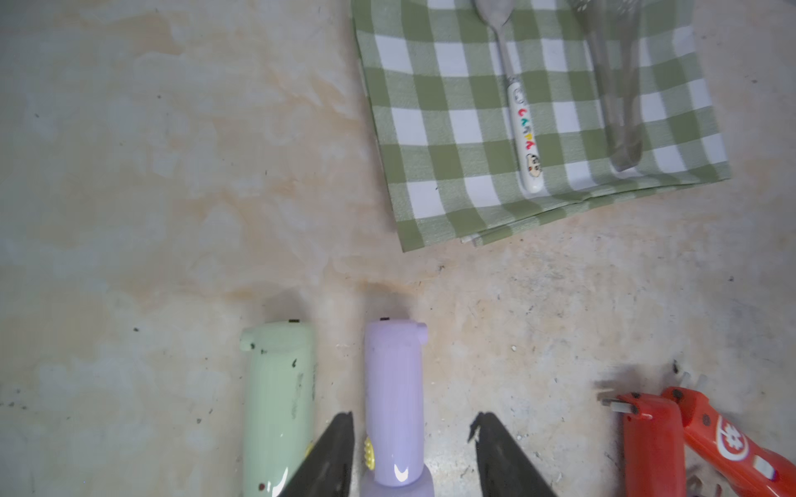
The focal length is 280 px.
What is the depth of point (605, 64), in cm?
23.9
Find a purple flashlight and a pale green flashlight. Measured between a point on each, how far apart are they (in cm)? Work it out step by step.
Purple flashlight: at (393, 387), depth ≈ 16.4 cm
Pale green flashlight: at (277, 396), depth ≈ 14.9 cm
Gap across the image ≈ 6.1 cm
Depth gap = 16.4 - 14.9 = 1.5 cm
Total distance = sqrt(gap across the image^2 + depth gap^2) = sqrt(6.1^2 + 1.5^2) = 6.3 cm
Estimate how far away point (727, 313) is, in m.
0.268
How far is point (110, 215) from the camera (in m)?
0.162
